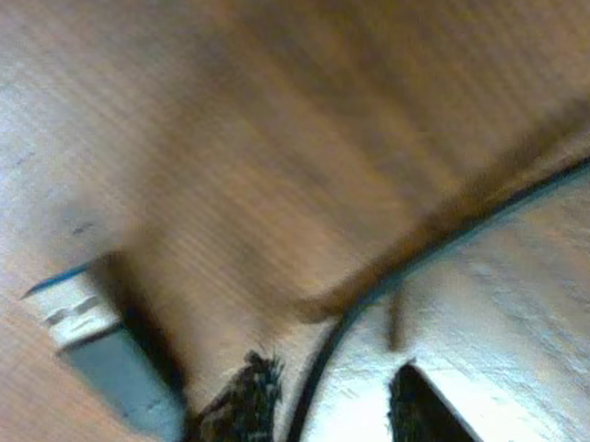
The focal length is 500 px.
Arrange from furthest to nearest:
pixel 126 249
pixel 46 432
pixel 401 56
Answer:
pixel 46 432
pixel 126 249
pixel 401 56

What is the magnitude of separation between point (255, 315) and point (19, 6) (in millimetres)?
71

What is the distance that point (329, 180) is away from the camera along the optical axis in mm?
93

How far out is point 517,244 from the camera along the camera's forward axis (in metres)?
0.09

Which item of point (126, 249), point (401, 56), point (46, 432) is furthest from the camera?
point (46, 432)

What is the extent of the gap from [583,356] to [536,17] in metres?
0.07

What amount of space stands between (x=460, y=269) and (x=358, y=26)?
0.05 meters

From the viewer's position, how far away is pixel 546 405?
0.10 metres

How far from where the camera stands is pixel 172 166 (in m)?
0.10

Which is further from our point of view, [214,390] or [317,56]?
[214,390]

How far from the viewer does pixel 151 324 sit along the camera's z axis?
0.11m

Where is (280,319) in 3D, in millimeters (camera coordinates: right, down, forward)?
(-3, 21, 106)

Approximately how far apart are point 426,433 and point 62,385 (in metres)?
0.09

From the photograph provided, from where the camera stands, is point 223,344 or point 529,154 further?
point 223,344

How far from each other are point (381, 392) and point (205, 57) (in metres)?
0.08

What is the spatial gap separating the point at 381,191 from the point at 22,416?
102 mm

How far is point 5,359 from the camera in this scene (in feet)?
0.39

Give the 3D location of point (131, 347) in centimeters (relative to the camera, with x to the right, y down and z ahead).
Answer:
(-3.4, 2.7, 10.9)

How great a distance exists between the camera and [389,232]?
0.10 m

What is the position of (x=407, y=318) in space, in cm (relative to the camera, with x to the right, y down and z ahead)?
(2.3, 2.0, 10.1)

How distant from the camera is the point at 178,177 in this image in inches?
3.83

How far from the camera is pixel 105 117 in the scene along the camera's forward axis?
3.75 inches

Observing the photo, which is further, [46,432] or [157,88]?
[46,432]
